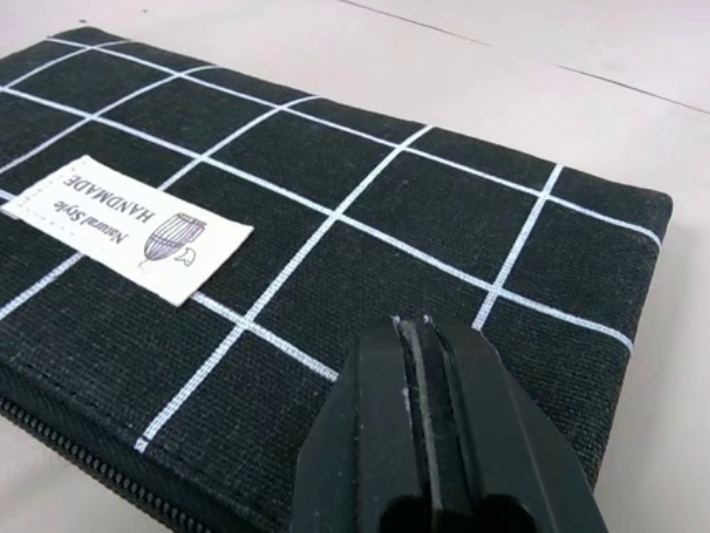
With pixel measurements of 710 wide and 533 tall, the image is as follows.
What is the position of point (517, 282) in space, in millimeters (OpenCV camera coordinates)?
(36, 4, 121)

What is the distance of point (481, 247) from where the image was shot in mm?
130

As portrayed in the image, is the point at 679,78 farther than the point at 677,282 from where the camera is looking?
Yes

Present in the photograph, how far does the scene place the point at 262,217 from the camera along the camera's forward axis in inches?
5.28

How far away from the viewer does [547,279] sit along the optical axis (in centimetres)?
12.2

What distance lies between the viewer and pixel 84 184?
0.143 m

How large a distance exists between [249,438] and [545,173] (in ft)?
0.366

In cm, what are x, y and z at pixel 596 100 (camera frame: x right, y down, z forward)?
(10.1, -6.9, 22.6)

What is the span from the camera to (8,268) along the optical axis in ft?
0.396

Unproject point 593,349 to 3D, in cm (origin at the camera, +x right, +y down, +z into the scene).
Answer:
(4.8, 1.7, 10.9)

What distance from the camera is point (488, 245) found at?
0.130 meters

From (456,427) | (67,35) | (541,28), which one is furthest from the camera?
(541,28)

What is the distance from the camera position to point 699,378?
0.124m

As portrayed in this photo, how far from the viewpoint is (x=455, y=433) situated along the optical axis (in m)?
0.065

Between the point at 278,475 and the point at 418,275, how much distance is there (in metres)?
0.055

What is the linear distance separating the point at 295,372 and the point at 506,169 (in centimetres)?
9.0

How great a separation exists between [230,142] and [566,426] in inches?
4.56

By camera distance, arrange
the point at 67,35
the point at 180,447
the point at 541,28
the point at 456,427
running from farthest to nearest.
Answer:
the point at 541,28, the point at 67,35, the point at 180,447, the point at 456,427

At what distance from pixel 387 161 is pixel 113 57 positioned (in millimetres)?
120

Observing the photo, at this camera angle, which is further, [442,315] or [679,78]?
[679,78]

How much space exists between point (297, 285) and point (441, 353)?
4.5 cm

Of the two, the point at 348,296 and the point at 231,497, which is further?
the point at 348,296

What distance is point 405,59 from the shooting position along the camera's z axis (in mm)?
255
